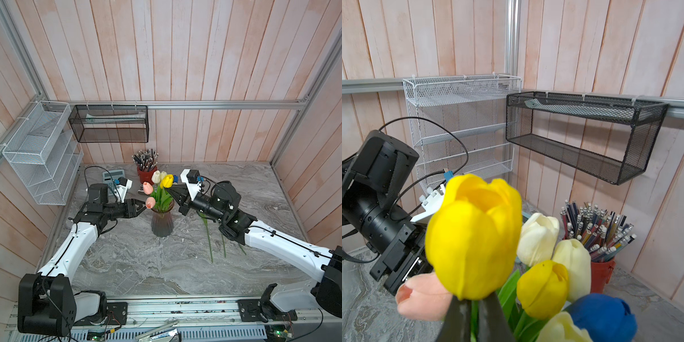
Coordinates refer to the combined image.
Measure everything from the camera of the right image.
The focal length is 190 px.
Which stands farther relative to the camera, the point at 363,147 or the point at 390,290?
the point at 363,147

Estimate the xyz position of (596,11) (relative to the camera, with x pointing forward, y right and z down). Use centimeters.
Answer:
(48.7, 18.7, -34.7)

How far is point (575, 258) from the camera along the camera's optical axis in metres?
0.164

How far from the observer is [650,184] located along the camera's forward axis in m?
0.507

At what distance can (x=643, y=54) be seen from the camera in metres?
0.452

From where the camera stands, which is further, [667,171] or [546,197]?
[546,197]

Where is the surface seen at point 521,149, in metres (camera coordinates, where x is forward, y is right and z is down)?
(0.819, 0.025, -0.083)

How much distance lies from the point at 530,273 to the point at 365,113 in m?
0.573

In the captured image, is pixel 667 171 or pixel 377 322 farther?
pixel 667 171

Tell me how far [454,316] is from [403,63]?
0.624m

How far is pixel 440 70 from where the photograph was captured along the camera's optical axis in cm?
57.0

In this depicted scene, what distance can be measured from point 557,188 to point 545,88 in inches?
12.59

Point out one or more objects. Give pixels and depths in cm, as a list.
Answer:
- pink tulip (423, 295): 13.8 cm
- white tulips (537, 237): 16.8 cm

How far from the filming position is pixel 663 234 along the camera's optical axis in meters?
0.510

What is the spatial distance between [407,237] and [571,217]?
0.339m

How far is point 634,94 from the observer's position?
1.581 ft

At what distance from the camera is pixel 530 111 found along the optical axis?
665mm

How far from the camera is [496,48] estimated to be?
2.172ft
